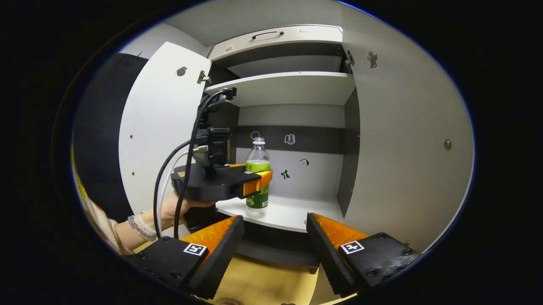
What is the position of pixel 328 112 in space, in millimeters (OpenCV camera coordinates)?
(222, -199, 481)

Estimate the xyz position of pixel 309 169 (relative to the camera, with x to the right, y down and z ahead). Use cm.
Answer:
(14.8, 6.1, 51.6)

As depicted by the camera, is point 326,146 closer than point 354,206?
No

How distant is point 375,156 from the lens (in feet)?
0.553

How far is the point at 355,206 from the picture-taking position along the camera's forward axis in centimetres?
21.4

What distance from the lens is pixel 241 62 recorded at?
0.404 meters

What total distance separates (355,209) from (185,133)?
487mm

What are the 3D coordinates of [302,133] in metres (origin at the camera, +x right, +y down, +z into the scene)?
(0.119, -0.100, 0.516)

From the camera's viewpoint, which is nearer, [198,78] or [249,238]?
[198,78]

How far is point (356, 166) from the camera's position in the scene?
0.283 meters

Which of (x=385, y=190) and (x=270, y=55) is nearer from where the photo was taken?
(x=385, y=190)

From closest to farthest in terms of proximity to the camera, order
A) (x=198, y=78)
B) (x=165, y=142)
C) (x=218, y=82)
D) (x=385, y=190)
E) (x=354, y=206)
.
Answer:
(x=385, y=190) < (x=354, y=206) < (x=165, y=142) < (x=198, y=78) < (x=218, y=82)

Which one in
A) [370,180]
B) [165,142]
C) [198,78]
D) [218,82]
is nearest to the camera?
[370,180]

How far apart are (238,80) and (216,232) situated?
41.8 cm

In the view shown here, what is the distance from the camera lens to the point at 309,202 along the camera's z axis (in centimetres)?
45.3

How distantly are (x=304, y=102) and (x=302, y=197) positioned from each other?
43.0 cm

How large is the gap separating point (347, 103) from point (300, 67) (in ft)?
0.872

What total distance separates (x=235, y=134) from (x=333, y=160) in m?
0.442

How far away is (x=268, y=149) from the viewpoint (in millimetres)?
564

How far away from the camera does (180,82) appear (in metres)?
0.273

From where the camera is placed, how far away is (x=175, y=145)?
1.036ft

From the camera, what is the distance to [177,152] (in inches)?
12.78

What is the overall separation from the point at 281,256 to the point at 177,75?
0.773m
